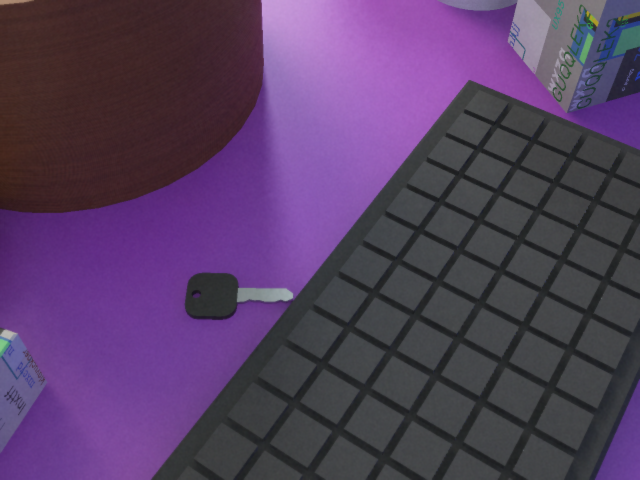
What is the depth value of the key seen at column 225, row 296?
0.326 m.
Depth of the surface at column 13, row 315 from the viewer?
0.324 m.
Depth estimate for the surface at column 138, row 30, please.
0.294 m.
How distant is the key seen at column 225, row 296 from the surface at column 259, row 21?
0.140 m.
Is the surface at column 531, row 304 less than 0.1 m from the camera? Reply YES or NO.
NO.
